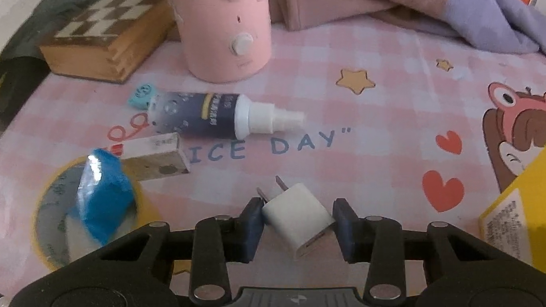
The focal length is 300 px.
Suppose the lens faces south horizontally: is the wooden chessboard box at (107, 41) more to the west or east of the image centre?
east
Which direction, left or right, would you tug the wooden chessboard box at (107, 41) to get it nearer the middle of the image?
right
